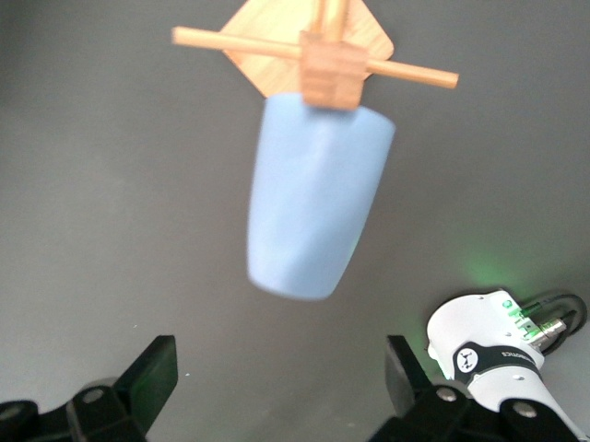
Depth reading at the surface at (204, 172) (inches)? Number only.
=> 20.7
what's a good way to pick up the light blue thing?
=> grip its sides gently
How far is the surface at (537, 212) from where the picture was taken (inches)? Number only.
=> 21.9
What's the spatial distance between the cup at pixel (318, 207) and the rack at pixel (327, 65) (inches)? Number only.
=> 2.6
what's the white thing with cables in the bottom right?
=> looks like part of a robot
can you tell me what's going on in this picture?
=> a light blue cup is upside down by a wooden rack with pegs on a grey surface, with black gripper fingers at the bottom and a white robotic-looking device at the lower right.
